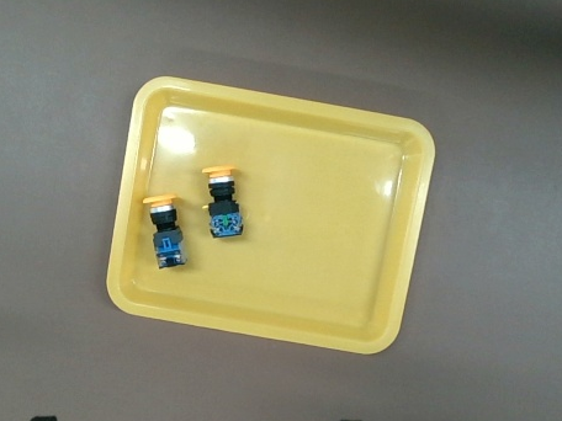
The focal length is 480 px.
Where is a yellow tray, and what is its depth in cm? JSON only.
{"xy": [332, 177], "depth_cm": 54.8}
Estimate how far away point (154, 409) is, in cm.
57.4
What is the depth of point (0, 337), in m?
0.570
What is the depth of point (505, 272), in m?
0.554
